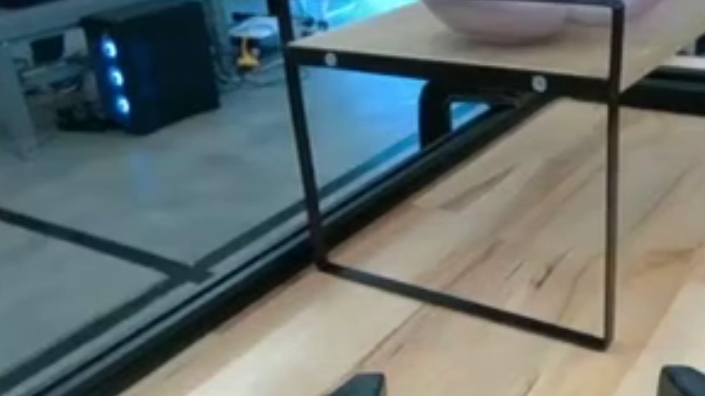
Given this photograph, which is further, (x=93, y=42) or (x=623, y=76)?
(x=93, y=42)

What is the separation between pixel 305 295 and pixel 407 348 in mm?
92

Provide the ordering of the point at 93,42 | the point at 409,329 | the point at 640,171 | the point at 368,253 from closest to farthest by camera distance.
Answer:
the point at 409,329 → the point at 368,253 → the point at 640,171 → the point at 93,42

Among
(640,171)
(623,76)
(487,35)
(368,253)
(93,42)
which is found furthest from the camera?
(93,42)

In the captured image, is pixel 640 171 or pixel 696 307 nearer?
pixel 696 307

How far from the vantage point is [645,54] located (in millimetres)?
385

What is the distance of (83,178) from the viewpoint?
3.193 m

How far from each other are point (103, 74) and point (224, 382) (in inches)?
129.89

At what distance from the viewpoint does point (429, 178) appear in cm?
64.4

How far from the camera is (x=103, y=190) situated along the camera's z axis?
304.3 cm

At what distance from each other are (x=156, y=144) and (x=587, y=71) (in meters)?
3.244

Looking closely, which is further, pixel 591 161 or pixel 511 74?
pixel 591 161

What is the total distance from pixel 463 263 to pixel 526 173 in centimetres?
15.8

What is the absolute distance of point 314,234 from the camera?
0.526 metres

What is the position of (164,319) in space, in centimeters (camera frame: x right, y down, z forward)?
(-10.7, 7.1, 46.7)

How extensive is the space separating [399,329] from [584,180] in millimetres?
246

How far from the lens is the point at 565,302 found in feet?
1.495

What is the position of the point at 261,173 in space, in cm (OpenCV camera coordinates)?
(-32.9, -8.4, 304.1)

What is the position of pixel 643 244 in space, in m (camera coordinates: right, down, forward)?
(0.195, 0.031, 0.508)

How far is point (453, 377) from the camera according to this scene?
15.81 inches

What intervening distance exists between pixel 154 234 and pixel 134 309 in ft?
1.571

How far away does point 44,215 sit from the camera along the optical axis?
9.525 feet

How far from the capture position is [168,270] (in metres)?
2.407
